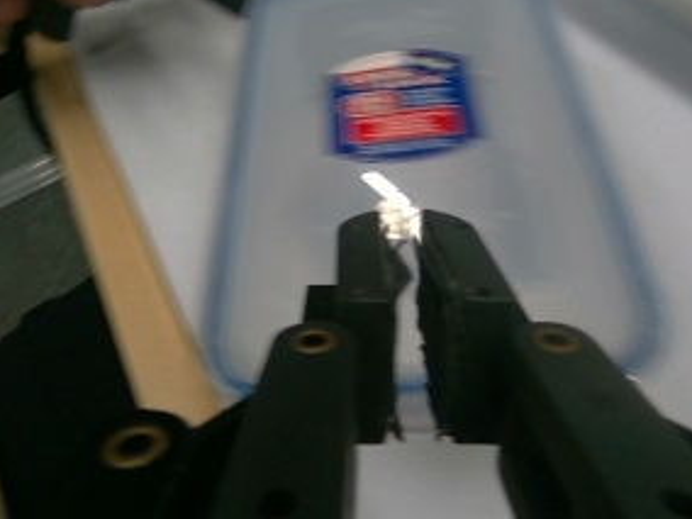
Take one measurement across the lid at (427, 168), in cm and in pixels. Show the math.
Real size ~ 18.6 cm
Edge pixels: (226, 180), (603, 159)
Apparent size = sqrt((603 - 226)**2 + (180 - 159)**2) = 378 px
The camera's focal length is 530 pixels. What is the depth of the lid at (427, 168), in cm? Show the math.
Distance from the camera = focal length * real size / apparent size = 530 * 18.6 / 378 = 26.1 cm
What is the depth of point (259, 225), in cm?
25.5
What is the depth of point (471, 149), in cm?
26.4
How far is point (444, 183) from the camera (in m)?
0.254
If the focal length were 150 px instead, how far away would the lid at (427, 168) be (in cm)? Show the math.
Distance from the camera = focal length * real size / apparent size = 150 * 18.6 / 378 = 7.4 cm
